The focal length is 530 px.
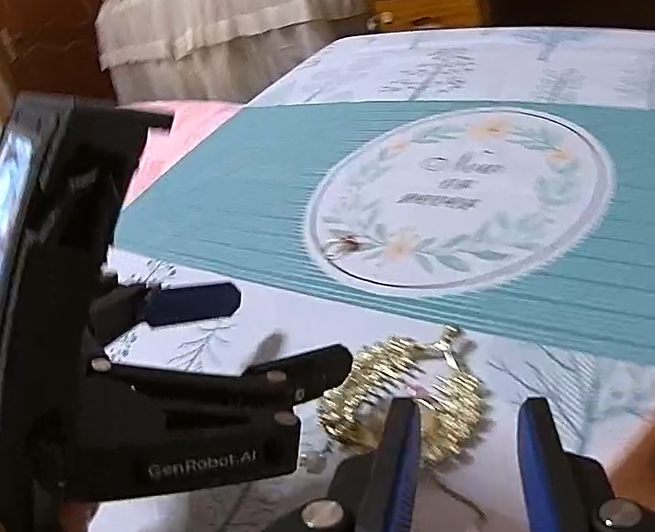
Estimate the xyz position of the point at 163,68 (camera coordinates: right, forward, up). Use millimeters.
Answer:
(-698, 1959, 772)

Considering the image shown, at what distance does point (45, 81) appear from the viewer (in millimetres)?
2882

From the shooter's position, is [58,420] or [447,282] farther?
[447,282]

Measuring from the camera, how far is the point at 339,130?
17.79 inches

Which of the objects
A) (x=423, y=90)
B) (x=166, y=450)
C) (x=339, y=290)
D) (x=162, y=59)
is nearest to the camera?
(x=166, y=450)

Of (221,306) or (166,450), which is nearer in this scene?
(166,450)

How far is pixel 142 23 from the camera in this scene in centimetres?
192.0

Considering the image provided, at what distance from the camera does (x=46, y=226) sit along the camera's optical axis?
118 millimetres

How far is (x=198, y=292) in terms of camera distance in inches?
10.18

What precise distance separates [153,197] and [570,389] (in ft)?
1.38

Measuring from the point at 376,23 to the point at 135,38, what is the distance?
1198 millimetres

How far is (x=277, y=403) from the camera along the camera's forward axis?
0.578ft

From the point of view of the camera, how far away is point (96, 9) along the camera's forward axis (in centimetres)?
294.5

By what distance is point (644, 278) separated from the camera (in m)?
0.22

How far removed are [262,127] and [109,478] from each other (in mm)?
438

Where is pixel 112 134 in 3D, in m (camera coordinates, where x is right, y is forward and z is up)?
(-0.056, 0.123, 0.032)

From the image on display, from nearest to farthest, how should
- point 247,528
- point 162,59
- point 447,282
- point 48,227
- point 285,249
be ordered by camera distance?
point 48,227 → point 247,528 → point 447,282 → point 285,249 → point 162,59

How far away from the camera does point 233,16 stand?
1.54m

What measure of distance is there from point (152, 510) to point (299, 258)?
17.4 centimetres

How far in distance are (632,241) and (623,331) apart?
0.06 metres

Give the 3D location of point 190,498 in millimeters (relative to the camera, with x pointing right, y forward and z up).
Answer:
(-70, 228, -107)

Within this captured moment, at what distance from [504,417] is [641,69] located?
35.0cm

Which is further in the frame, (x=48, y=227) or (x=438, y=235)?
(x=438, y=235)
